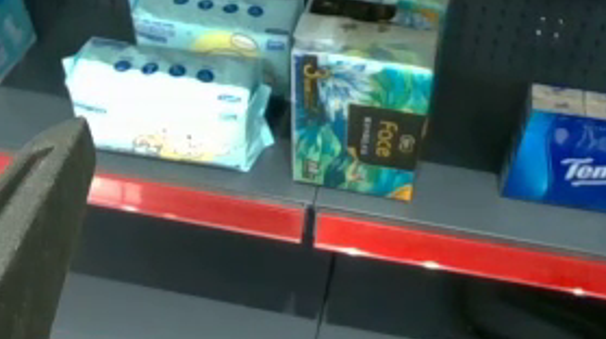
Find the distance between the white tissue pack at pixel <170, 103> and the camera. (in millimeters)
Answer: Around 724 mm.
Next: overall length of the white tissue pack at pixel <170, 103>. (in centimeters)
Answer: around 19.9 cm
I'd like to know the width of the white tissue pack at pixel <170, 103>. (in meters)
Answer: It measures about 0.113 m.
